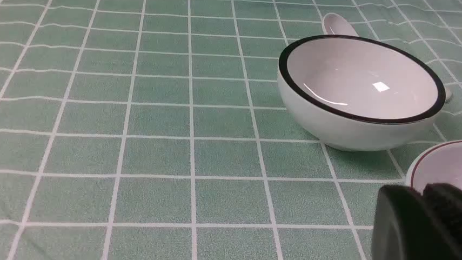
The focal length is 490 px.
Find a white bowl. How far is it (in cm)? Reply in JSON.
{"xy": [363, 94], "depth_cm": 36.7}
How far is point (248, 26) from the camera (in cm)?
49.9
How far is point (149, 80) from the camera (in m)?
0.402
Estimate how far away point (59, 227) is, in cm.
27.4
